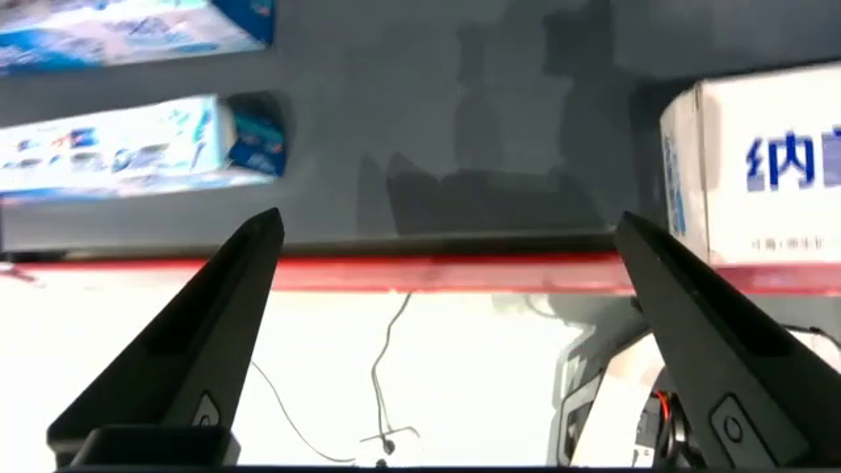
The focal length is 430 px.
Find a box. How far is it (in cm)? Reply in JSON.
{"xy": [752, 125], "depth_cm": 12.2}
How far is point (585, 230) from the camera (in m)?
0.172
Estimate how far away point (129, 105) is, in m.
0.234
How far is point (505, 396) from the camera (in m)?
1.044
